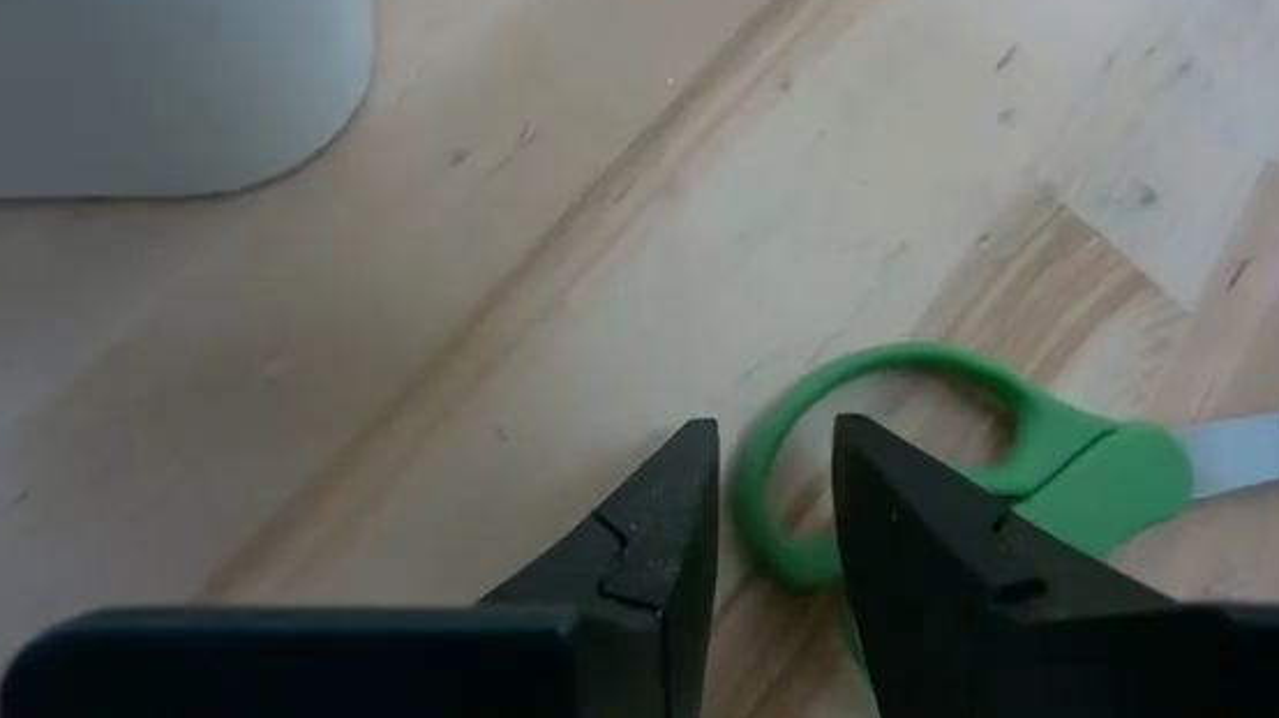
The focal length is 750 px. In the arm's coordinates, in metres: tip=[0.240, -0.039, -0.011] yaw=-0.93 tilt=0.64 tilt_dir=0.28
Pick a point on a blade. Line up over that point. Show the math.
Blade: pixel (1247, 451)
Going straight down, the gripper lands at: (772, 448)
Offset right in the picture ≈ 0.089 m
Offset up in the picture ≈ 0.000 m
Picture right, in the arm's axes = (cos(yaw), sin(yaw)) = (cos(-0.93), sin(-0.93)) = (0.598, -0.802)
Picture up, in the arm's axes = (-sin(yaw), cos(yaw)) = (0.802, 0.598)
Move = offset right * picture right + offset up * picture up = 0.089 * (0.598, -0.802) + 0.000 * (0.802, 0.598) = (0.053, -0.071) m
Goal = tip + move = (0.240, -0.039) + (0.053, -0.071) = (0.293, -0.110) m
Length of the move = sqrt(0.053^2 + (-0.071)^2) = 0.089 m
Lined up already (within 0.02 m)? 0.089 >= 0.02, so no
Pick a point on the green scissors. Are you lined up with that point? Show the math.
Green scissors: pixel (1095, 474)
Going straight down, the gripper lands at: (772, 448)
Offset right in the picture ≈ 0.055 m
Offset up in the picture ≈ -0.003 m
Picture right, in the arm's axes = (cos(yaw), sin(yaw)) = (cos(-0.93), sin(-0.93)) = (0.598, -0.802)
Picture up, in the arm's axes = (-sin(yaw), cos(yaw)) = (0.802, 0.598)
Move = offset right * picture right + offset up * picture up = 0.055 * (0.598, -0.802) + (-0.003) * (0.802, 0.598) = (0.030, -0.046) m
Goal = tip + move = (0.240, -0.039) + (0.030, -0.046) = (0.270, -0.085) m
Length of the move = sqrt(0.030^2 + (-0.046)^2) = 0.055 m
Lined up (within 0.02 m)? 0.055 >= 0.02, so no
